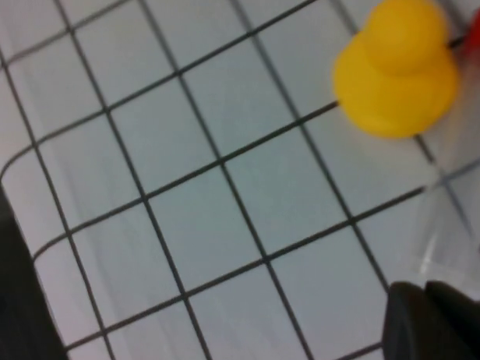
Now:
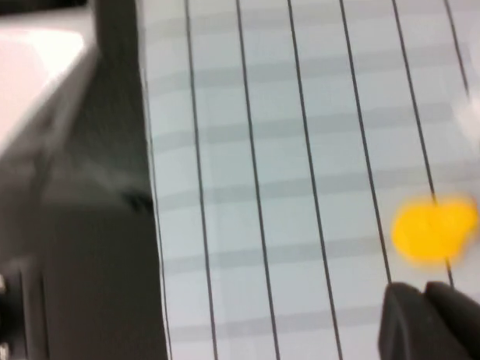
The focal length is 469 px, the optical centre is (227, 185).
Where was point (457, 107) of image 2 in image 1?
out of view
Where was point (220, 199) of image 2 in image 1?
[70, 157]
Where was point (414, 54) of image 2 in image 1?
out of view
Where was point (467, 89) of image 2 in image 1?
out of view
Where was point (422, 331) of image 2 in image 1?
on the gripper
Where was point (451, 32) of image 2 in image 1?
out of view
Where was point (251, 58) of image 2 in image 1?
out of view
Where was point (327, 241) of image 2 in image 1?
[228, 167]
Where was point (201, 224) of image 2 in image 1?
[53, 200]
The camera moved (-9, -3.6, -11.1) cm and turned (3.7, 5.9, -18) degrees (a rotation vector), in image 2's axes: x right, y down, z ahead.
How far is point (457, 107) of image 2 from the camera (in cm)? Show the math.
Match in image 1: out of view, so can't triangulate
Estimated depth ≈ 34.8 cm
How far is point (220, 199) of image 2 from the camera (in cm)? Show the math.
Match in image 1: (70, 157)
Lens distortion: small
With the camera's turn undone = (70, 157) rotated by (-3.7, -5.9, 18) degrees = (28, 130)
Shift in x = 28 - 220 = -192 px
Pixels from centre = 28 - 227 = -199 px
Depth = (focal length · move right - pixels from centre · move ahead) / shift = (469 · (-9) - (-199) · (-11.1)) / (-192) = (-4221 - 2208.9) / (-192) = -6429.9 / (-192) = 33.5 cm
